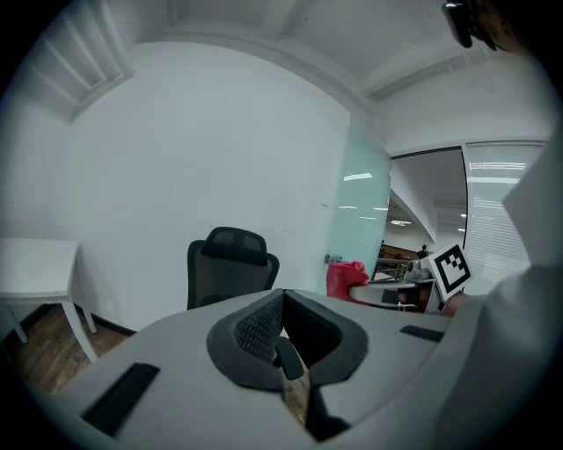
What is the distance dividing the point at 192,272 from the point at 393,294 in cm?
81.9

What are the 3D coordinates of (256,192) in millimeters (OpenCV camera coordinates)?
(-165, -205, 821)

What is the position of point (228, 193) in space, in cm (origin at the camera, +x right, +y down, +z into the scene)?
(-32.6, -18.8, 75.5)

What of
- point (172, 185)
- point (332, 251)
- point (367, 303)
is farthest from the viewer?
point (332, 251)

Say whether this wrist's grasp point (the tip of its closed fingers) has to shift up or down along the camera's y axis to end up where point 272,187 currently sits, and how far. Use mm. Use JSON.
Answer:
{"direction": "up", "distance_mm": 302}

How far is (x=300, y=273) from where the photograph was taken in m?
1.02

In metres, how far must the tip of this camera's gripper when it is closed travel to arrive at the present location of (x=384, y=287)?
0.15

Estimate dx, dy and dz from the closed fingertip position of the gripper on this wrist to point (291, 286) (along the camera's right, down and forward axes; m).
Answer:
(0.065, 0.441, 0.887)

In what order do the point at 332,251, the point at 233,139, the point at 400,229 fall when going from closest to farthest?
the point at 233,139 < the point at 332,251 < the point at 400,229

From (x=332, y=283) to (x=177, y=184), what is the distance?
0.88 m

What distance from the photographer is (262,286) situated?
0.73 meters

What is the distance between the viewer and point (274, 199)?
871 millimetres

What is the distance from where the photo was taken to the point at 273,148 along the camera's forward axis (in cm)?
82.9

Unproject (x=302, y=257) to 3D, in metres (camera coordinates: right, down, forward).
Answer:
(0.153, 0.257, 1.007)

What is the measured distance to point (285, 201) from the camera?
0.91m

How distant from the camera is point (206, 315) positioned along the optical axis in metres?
0.06

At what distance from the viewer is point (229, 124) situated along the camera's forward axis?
2.280 ft

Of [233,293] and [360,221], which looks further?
[360,221]

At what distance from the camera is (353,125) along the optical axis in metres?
1.09

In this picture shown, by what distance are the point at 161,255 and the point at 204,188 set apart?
485 mm

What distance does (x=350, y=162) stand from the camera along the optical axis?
108.7 cm

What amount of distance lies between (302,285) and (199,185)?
3.417 ft

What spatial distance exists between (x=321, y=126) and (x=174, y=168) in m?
1.15

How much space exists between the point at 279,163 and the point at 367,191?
92.9 centimetres

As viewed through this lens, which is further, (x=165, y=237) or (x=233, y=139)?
(x=233, y=139)

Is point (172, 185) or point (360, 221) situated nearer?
point (172, 185)

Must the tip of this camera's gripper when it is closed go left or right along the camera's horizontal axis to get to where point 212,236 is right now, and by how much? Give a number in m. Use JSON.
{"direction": "left", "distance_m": 0.359}
